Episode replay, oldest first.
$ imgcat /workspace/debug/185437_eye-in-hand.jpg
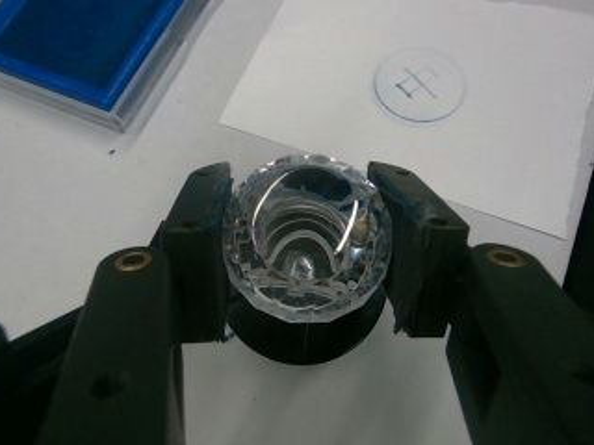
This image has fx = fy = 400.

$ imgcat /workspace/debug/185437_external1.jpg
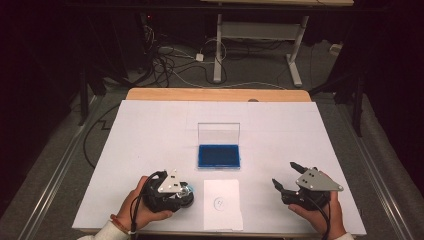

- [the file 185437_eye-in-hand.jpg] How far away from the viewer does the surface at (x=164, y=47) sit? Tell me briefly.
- It's about 7.2 inches away.
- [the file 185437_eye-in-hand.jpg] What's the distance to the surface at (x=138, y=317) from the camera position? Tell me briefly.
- About 2.5 inches from the camera.
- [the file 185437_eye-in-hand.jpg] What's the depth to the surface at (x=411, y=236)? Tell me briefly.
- It's roughly 3.4 inches from the lens.
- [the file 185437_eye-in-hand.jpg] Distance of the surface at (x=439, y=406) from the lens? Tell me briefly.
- I'd say 5.4 inches.
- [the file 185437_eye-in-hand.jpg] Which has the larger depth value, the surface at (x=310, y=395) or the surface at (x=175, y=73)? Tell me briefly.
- That would be the surface at (x=175, y=73).
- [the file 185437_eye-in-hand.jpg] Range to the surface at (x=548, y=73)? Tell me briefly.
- Depth: 7.0 inches.
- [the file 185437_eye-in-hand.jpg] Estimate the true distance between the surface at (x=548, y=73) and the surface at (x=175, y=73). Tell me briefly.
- That's roughly 6.6 inches.
